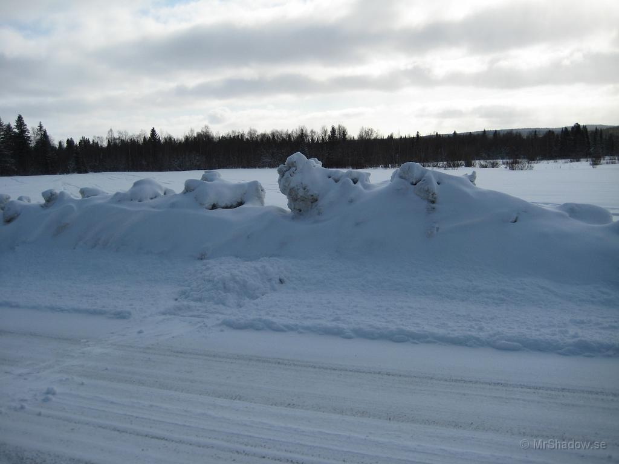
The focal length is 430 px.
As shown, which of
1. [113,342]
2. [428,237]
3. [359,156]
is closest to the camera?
[113,342]

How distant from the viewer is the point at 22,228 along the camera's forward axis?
34.1ft

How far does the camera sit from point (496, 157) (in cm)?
7494

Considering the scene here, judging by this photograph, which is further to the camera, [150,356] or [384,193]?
[384,193]

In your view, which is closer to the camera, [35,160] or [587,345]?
[587,345]

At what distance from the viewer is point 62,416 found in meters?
3.55

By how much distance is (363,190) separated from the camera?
8.82 metres

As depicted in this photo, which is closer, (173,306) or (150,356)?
(150,356)

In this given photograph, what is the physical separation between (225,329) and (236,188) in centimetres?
543

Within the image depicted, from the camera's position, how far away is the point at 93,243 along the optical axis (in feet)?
30.6

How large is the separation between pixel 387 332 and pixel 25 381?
3.79m

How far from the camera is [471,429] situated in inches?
130

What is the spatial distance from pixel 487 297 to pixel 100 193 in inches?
410

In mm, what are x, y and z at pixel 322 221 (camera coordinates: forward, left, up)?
(8500, -258, 210)

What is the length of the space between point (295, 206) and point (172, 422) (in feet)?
19.5

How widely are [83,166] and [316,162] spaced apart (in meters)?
65.2

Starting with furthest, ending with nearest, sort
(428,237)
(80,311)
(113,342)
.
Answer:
(428,237) → (80,311) → (113,342)

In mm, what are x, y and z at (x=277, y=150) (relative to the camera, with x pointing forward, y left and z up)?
(72312, 5368, 13752)

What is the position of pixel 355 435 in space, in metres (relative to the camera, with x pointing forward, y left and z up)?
(3.23, -0.35, -1.54)

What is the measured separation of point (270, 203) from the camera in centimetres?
1552

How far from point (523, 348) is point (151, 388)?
12.6ft

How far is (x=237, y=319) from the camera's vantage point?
220 inches

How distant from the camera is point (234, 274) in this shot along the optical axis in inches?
265
